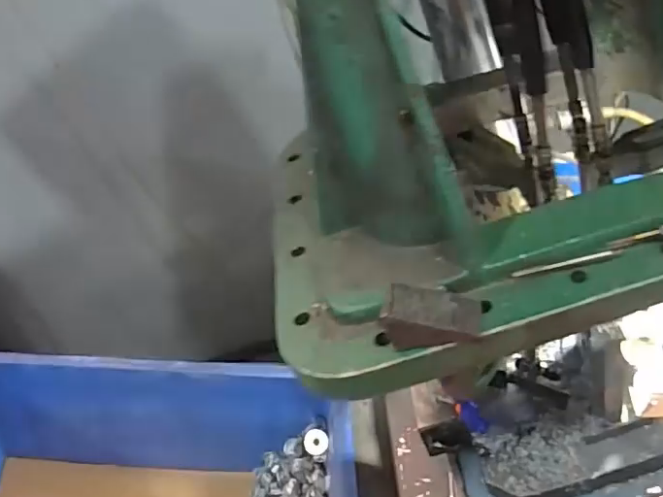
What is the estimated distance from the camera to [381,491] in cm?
59.3

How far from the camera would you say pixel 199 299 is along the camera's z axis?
1.672m

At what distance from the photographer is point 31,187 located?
4.546 ft

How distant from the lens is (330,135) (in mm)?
333

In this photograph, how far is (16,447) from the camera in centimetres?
76.2

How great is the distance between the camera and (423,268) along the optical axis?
0.321 meters

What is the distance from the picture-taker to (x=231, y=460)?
2.637 ft

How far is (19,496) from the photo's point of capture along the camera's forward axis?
723mm
